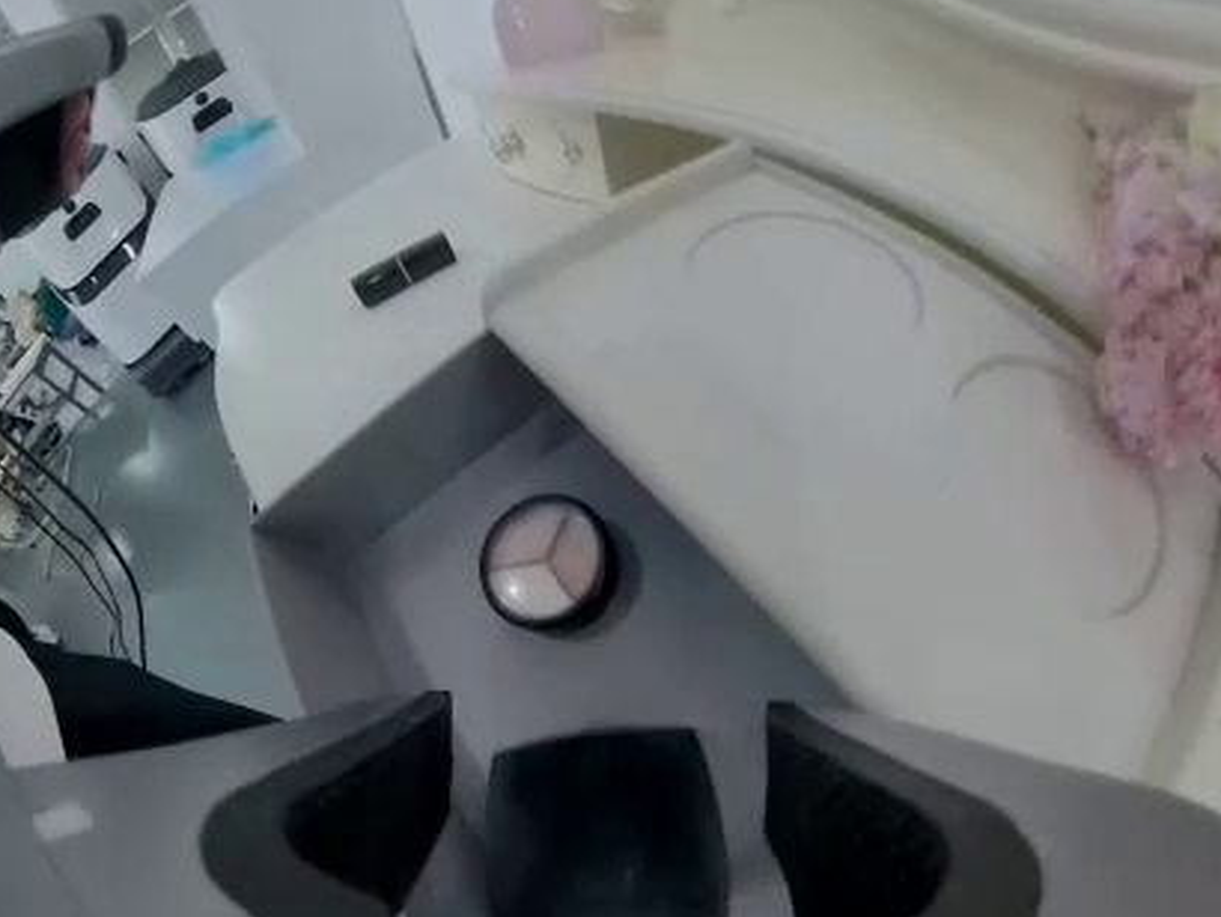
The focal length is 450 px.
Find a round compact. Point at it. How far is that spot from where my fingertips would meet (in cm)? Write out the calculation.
Where the fingertips would meet: pixel (575, 697), depth ≈ 10.7 cm
Round compact: pixel (549, 561), depth ≈ 15.8 cm
Ahead = object depth - fingertip depth = 15.8 - 10.7 = 5.1 cm
Right of the fingertips ≈ -1.2 cm
Down from the fingertips ≈ -2.6 cm
Straight-line distance = sqrt(ahead^2 + right^2 + down^2) = sqrt(5.1^2 + (-1.2)^2 + (-2.6)^2) = 5.8 cm
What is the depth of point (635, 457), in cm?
11.9
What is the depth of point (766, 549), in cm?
10.2
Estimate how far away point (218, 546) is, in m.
1.308
